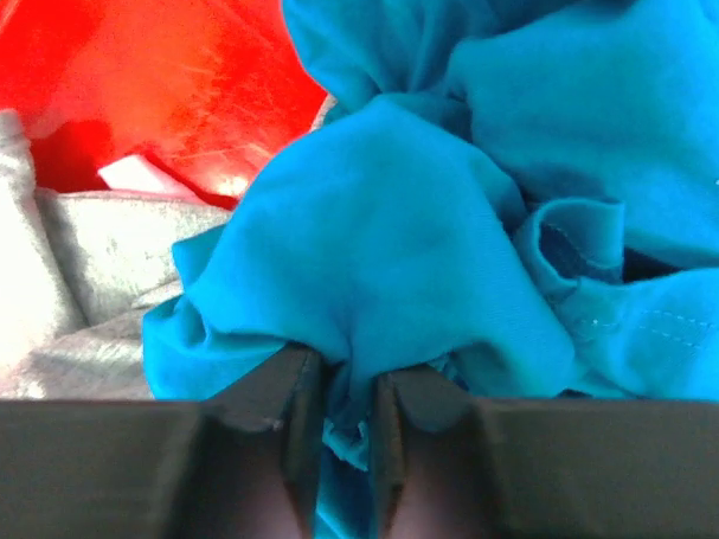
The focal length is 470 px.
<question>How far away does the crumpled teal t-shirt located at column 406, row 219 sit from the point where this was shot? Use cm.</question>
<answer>About 9.7 cm</answer>
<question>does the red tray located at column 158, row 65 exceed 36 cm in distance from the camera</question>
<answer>No</answer>
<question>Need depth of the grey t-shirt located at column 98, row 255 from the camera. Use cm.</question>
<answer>About 17.1 cm</answer>
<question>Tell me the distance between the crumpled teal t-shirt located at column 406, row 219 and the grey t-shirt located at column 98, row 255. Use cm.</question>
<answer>About 13.0 cm</answer>
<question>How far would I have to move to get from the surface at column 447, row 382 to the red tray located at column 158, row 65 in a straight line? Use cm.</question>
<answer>About 15.7 cm</answer>
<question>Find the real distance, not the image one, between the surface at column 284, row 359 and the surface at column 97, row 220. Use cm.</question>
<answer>About 11.1 cm</answer>
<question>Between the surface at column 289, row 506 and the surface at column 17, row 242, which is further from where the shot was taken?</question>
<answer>The surface at column 17, row 242</answer>
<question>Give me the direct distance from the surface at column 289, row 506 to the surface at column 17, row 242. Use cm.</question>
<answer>About 14.7 cm</answer>
